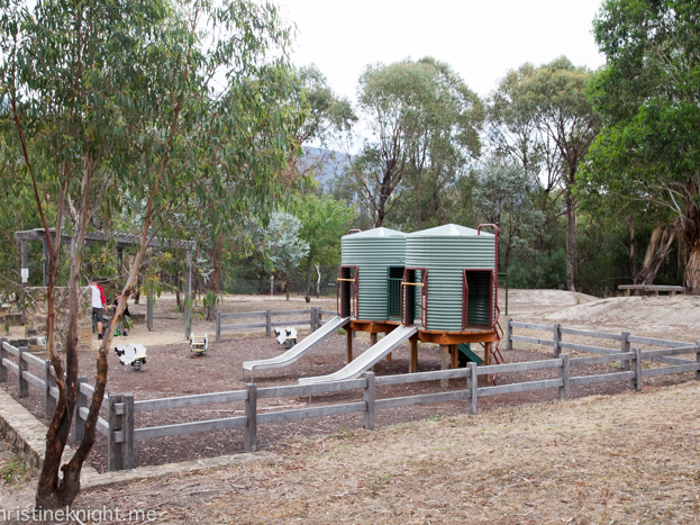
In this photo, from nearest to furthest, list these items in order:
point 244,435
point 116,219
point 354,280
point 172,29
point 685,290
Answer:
point 172,29
point 244,435
point 354,280
point 116,219
point 685,290

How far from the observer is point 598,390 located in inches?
409

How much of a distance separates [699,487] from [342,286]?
9019 mm

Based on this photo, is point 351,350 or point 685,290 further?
point 685,290

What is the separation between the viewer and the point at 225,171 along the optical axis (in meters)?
5.88

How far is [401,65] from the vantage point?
41.9 metres

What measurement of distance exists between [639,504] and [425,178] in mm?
45899

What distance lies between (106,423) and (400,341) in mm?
5190

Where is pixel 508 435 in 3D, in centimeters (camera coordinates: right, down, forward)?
(181, 198, 696)

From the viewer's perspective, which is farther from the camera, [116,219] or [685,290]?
[685,290]

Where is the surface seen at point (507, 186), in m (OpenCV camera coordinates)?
(10.70, -5.20, 41.42)

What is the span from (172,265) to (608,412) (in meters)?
5.97

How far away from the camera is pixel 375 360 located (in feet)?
32.4

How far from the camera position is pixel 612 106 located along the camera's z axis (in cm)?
2409

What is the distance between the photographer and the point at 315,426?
26.2 ft

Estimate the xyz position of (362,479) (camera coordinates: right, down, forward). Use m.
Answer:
(0.11, 1.98, 5.57)

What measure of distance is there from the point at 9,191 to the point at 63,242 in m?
14.2

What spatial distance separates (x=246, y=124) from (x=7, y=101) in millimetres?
2109

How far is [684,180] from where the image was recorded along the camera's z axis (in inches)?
938

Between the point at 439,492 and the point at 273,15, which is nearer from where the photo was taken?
the point at 439,492

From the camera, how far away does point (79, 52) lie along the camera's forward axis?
5339 millimetres

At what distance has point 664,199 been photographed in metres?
26.3

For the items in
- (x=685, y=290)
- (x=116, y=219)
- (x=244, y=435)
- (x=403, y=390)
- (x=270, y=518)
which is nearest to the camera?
(x=270, y=518)
